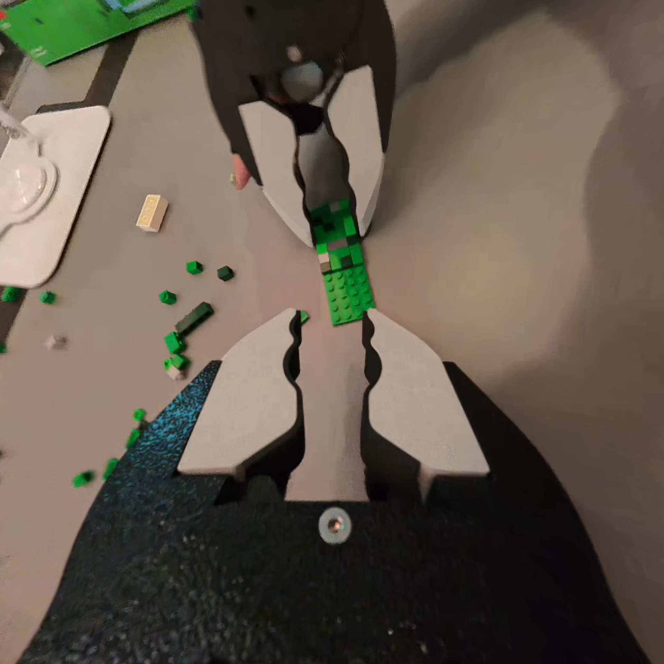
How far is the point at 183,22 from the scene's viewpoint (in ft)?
1.080

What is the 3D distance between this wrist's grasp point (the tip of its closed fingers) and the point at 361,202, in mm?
91

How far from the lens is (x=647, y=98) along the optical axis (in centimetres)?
18.5

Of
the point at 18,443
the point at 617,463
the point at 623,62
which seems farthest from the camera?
the point at 18,443

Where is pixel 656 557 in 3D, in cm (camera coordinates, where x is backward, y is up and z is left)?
(-13.8, -11.1, -16.0)

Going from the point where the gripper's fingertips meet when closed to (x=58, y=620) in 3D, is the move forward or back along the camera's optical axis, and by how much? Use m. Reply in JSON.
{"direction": "back", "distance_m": 0.102}

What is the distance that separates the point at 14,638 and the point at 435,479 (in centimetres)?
35.4

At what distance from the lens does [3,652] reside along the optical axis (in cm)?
20.6

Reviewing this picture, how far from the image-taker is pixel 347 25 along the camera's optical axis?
13.0 cm

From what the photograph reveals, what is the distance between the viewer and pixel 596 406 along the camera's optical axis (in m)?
0.157

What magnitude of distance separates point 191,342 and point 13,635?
0.816ft

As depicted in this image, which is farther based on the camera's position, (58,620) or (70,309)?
(70,309)

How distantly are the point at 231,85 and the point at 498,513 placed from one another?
0.204 meters

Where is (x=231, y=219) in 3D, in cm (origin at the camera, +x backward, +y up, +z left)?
(-24.9, 10.1, 9.0)

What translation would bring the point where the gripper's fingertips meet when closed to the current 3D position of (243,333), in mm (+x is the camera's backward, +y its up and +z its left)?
(-77, -10, 71)

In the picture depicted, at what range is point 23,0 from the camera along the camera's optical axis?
1.045ft

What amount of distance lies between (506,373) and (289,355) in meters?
0.144

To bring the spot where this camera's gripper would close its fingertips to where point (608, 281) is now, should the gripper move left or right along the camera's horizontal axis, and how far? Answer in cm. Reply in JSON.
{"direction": "right", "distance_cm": 16.7}

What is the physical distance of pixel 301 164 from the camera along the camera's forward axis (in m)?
0.243

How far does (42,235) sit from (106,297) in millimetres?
127

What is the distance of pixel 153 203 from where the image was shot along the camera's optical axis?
26.1 centimetres

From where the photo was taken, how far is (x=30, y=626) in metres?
0.206

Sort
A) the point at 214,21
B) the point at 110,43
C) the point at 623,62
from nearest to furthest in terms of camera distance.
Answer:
the point at 214,21 < the point at 623,62 < the point at 110,43

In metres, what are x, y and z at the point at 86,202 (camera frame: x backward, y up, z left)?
(-0.302, 0.140, 0.265)

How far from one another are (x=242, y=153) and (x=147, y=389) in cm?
19.4

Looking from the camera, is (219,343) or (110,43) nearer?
(219,343)

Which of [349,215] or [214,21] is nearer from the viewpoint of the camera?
[214,21]
